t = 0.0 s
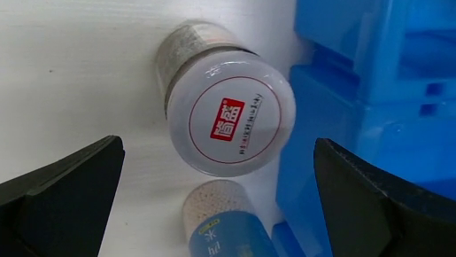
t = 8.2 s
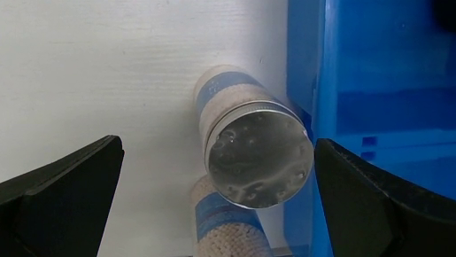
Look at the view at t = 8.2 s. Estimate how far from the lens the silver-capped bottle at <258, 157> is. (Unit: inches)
~7.0 inches
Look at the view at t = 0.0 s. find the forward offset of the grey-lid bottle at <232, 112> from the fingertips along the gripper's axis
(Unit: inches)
~0.7 inches
